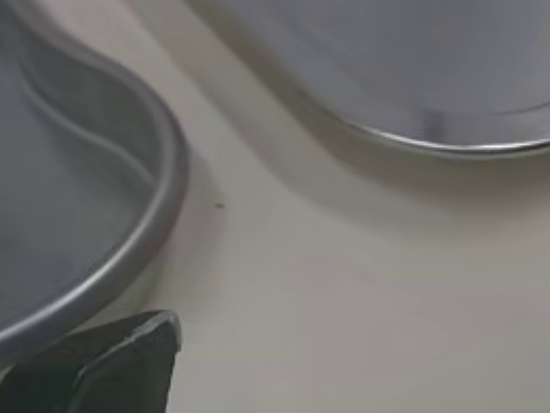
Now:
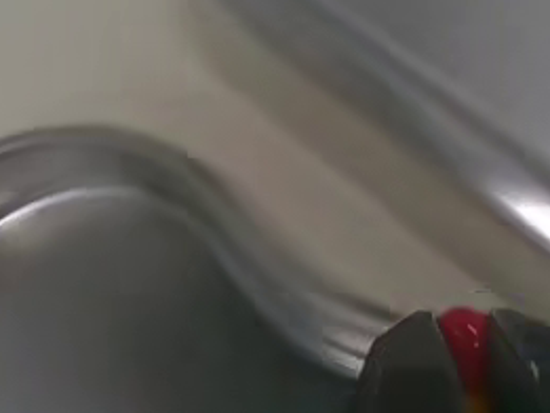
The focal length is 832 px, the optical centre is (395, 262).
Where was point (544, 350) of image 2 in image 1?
on the gripper
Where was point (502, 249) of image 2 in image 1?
[242, 89]
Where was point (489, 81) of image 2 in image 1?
out of view
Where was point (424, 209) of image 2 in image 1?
[192, 53]
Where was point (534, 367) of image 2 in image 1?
on the gripper
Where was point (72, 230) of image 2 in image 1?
out of view
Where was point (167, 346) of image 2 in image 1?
out of view
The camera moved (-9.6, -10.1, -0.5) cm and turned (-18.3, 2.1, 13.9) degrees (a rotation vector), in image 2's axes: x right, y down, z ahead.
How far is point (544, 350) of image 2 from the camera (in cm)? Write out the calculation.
Same point in image 1: it moves with the camera, so can't triangulate
Depth ≈ 8.4 cm
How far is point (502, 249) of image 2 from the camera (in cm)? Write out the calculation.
Same point in image 1: (242, 89)
Lens distortion: small
Corrected for the turn = (242, 89) rotated by (18.3, -2.1, -13.9) degrees = (112, -165)
Disparity in y = -165 − 249 = -414 px
Pixels from centre = -165 − 262 = -427 px
Depth = (focal length × move down − pixels from centre × move ahead) / disparity = (832 × (-10.1) − (-427) × (-0.5)) / (-414) = (-8403.2 − 213.5) / (-414) = -8616.7 / (-414) = 20.8 cm
